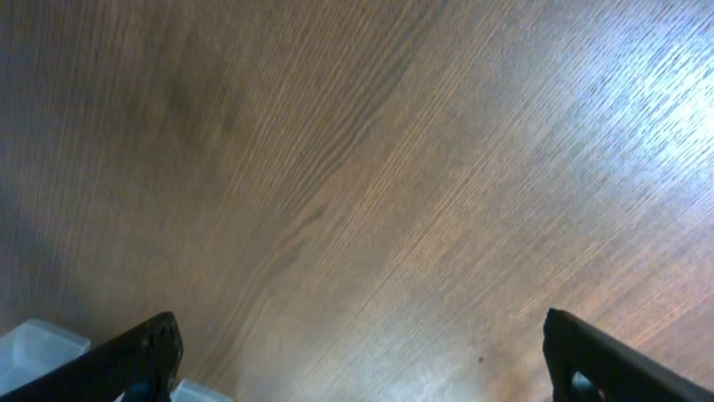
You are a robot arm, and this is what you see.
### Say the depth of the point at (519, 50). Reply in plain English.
It's roughly 216 mm from the lens.

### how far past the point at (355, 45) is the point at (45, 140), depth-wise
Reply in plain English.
Just about 55 mm.

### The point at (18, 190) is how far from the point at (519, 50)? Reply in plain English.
Roughly 401 mm in a straight line.

